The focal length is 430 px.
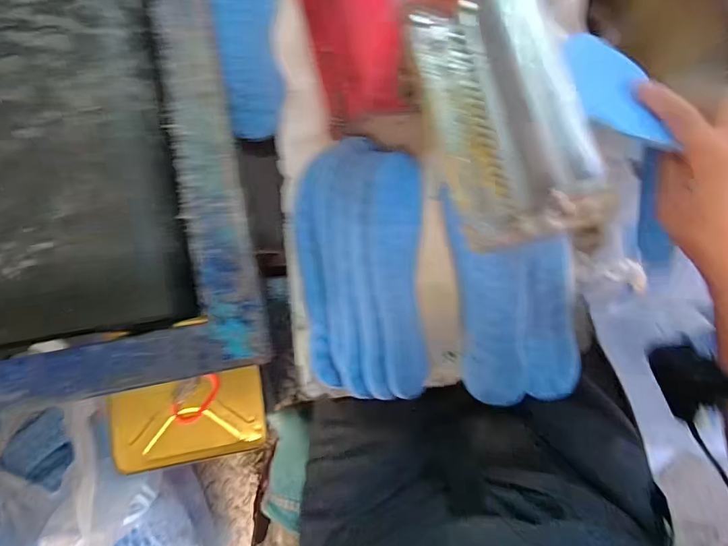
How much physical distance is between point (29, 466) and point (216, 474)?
40.3 cm

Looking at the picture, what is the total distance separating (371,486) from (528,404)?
212mm

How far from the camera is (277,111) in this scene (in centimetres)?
49.0

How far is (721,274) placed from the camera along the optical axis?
0.324 m

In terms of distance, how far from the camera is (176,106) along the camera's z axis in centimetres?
37.1

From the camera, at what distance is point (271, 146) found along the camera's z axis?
0.496 m

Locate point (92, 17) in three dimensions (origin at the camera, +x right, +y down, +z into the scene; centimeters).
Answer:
(-23.9, -22.5, 38.2)

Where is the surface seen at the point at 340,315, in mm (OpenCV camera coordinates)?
(-25, 44, 445)

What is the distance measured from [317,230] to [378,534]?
0.931 feet

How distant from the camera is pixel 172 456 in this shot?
2.310 ft

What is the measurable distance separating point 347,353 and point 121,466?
1.599 feet

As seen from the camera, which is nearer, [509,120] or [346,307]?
[509,120]

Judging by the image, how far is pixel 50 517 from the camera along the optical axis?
661 millimetres

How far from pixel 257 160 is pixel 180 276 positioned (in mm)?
173

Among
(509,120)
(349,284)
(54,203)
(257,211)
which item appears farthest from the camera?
(257,211)

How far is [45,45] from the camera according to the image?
371 mm

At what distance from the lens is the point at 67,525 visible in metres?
0.661

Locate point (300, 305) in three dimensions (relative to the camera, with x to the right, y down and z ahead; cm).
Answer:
(-7.0, 3.5, 47.5)

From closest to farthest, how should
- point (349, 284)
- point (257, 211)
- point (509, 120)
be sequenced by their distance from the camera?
point (509, 120), point (349, 284), point (257, 211)

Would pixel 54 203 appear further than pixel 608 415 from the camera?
No

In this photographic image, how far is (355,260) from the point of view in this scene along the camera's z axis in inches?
17.31

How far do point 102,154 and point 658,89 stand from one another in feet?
1.469

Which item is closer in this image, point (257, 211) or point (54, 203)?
point (54, 203)
